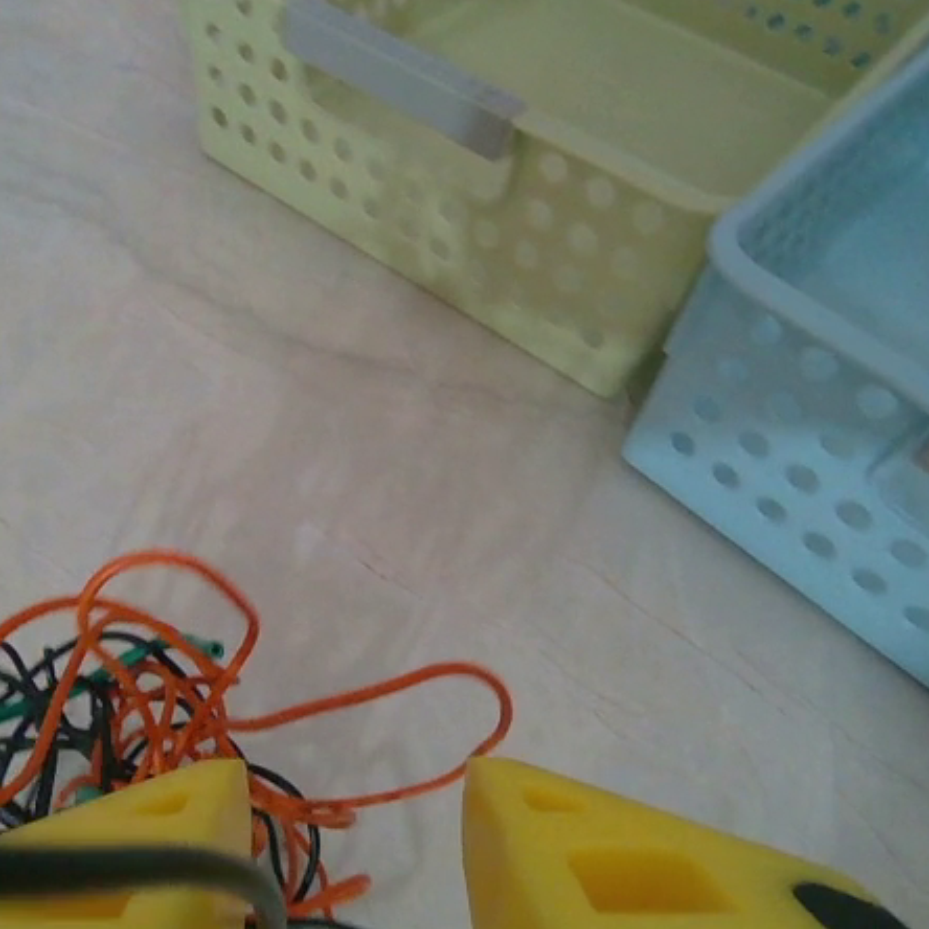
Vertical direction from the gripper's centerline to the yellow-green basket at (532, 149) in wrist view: up
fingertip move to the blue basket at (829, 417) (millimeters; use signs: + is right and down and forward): 112, -4, 112
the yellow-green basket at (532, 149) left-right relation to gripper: right
